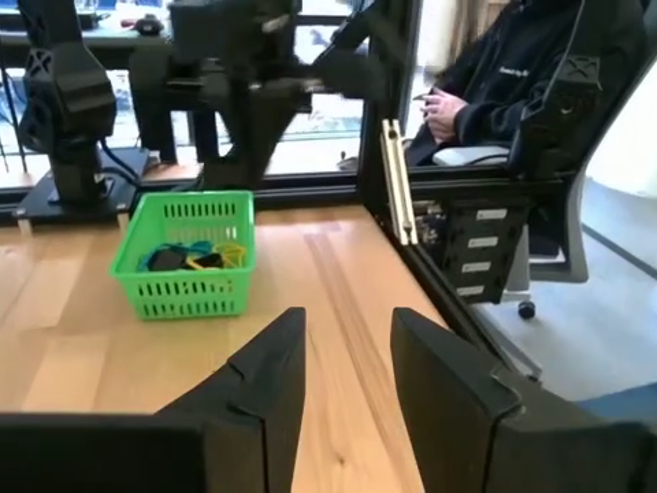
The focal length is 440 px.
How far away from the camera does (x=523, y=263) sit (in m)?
1.105

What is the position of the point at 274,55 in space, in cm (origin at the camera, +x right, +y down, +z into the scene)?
(-3.8, -13.3, 30.9)

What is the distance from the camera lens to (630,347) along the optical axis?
158.9cm

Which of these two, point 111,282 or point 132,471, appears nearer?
point 132,471

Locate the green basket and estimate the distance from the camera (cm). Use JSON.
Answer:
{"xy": [188, 255], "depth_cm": 40.4}

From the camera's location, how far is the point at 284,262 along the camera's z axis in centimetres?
46.0

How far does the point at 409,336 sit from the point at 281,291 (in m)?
0.333

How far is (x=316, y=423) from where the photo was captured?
0.962ft

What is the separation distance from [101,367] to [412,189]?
42.5cm

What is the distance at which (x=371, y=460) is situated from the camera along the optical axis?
27.4cm

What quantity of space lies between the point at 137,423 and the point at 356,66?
0.298 m

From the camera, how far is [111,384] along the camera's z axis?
309 mm

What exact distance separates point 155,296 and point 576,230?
111.0cm

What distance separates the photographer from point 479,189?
0.611 meters

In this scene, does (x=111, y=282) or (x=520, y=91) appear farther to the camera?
(x=520, y=91)

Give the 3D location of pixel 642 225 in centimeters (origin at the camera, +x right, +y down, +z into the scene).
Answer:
(168.7, -11.3, 245.0)

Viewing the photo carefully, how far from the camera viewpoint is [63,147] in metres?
0.463

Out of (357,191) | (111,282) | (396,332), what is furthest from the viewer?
(357,191)
